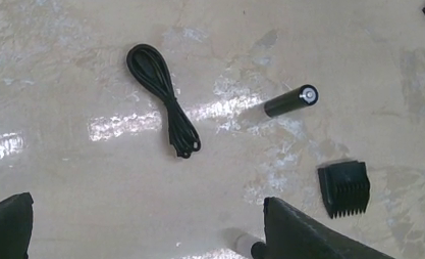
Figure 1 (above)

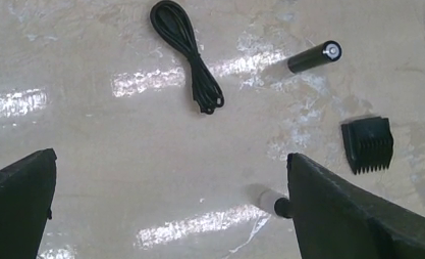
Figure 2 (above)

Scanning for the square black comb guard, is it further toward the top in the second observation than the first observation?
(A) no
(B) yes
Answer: (B)
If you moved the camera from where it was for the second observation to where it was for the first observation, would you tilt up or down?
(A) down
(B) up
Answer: (B)
